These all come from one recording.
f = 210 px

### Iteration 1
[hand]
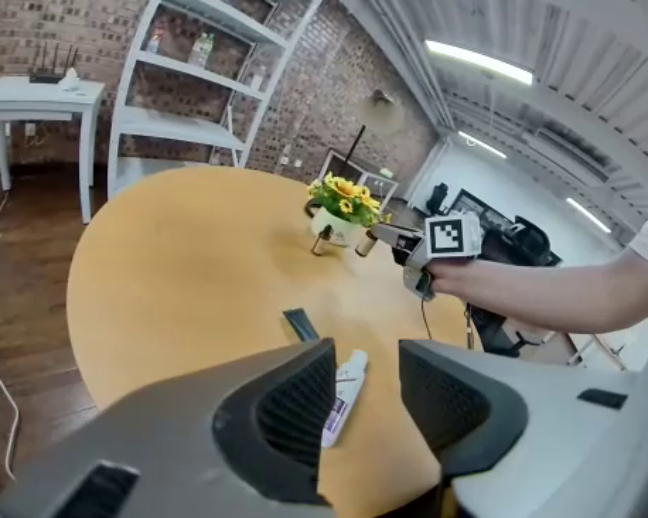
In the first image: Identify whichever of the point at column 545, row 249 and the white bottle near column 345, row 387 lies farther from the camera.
the point at column 545, row 249
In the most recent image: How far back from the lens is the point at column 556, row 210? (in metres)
about 3.14 m

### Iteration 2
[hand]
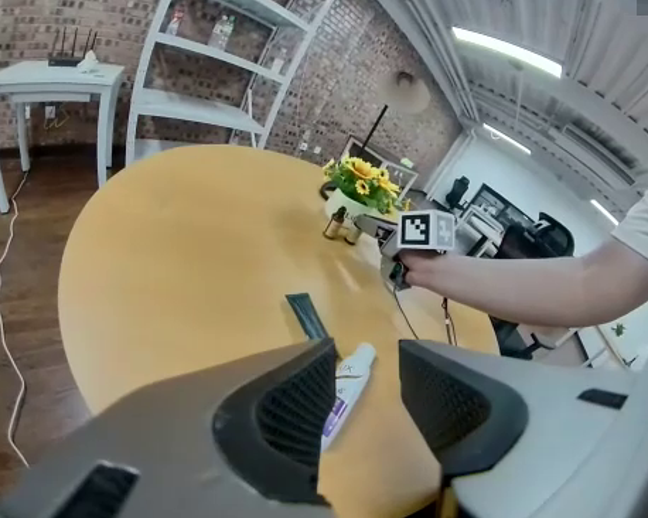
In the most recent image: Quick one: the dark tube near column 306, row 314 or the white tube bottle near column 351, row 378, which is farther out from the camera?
the dark tube
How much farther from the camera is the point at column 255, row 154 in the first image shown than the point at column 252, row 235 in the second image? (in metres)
1.91 m
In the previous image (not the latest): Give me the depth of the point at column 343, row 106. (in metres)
about 2.55 m
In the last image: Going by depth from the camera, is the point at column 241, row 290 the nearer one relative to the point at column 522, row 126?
yes
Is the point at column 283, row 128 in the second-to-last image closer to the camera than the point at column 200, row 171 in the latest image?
no
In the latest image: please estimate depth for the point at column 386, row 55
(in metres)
about 2.01 m
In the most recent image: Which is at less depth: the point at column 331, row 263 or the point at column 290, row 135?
the point at column 331, row 263
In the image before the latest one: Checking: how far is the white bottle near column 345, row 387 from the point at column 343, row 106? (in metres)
about 3.25 m
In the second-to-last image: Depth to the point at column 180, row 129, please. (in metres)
about 1.24 m
